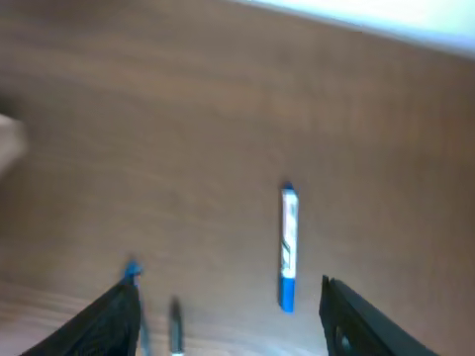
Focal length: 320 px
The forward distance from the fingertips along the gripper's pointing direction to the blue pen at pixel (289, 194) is 0.26 meters.
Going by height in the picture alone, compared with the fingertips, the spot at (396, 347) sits lower.
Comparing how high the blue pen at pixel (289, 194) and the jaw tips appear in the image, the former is higher.
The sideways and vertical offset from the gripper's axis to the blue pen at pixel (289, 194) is 0.06 meters to the right and 0.10 meters down.
